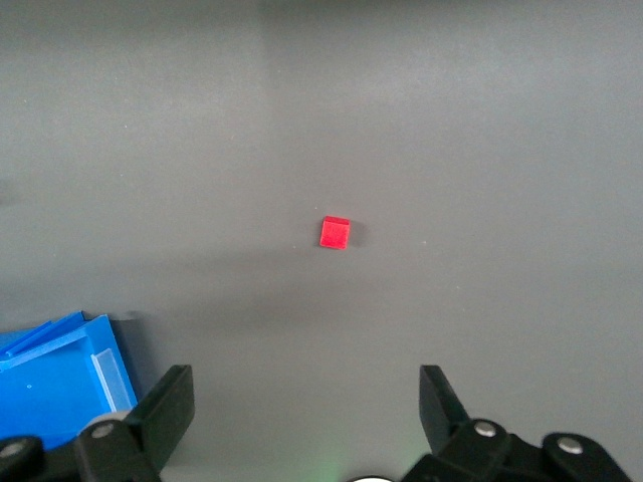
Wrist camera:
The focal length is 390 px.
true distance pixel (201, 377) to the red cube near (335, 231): 34.6 cm.
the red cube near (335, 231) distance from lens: 53.5 cm.
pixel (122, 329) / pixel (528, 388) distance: 66.6 cm.
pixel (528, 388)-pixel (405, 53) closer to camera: Pixel (405, 53).
